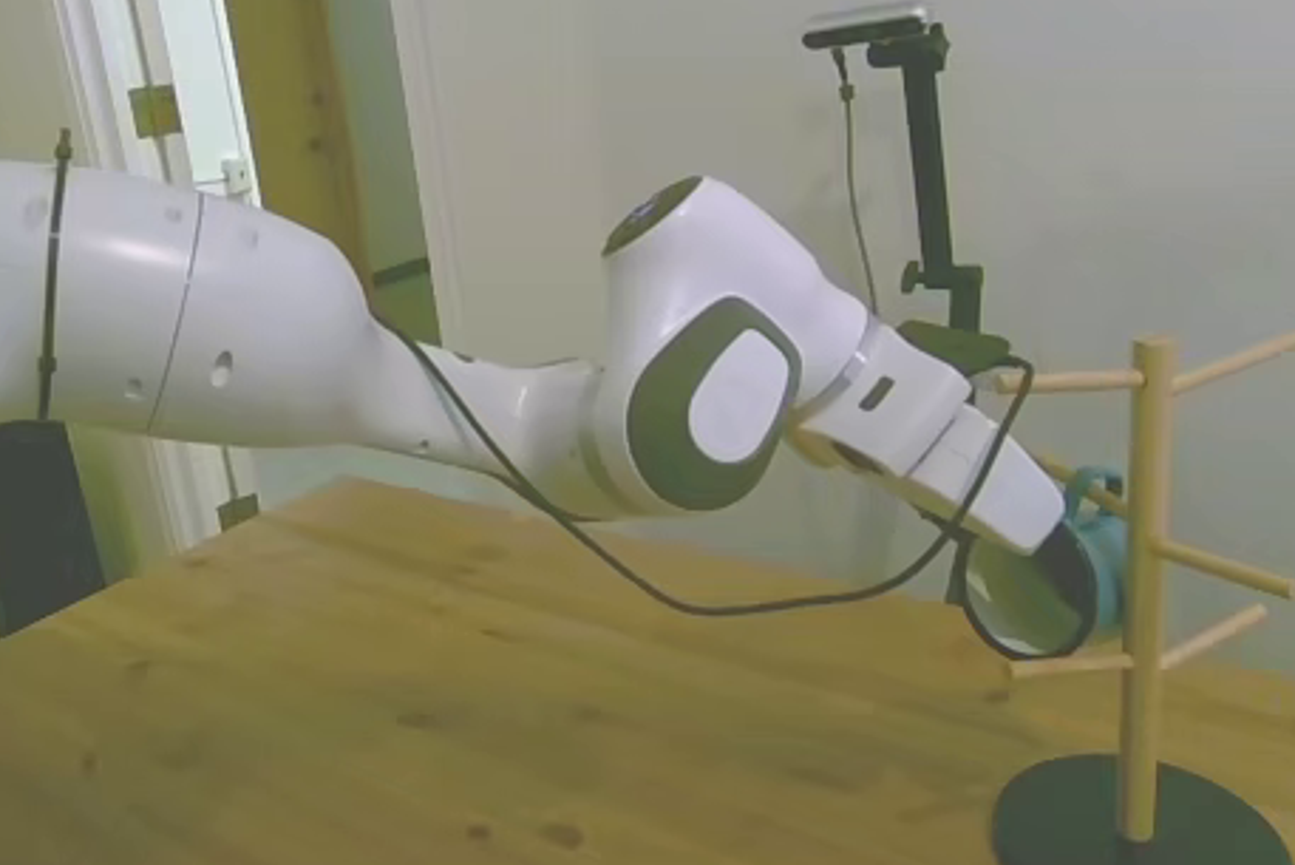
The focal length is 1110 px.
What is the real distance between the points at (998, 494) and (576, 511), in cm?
21.8
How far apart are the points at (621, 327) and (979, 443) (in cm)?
18.7
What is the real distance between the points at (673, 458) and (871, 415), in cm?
12.0
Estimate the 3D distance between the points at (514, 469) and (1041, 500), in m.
0.273
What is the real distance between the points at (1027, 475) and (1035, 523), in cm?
2.5
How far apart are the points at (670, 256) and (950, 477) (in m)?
0.178
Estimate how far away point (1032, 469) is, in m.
0.558
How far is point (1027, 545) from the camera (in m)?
0.563
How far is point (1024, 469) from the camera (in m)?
0.558
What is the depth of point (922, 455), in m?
0.560
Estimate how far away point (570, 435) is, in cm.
58.8
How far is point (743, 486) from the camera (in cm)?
54.6
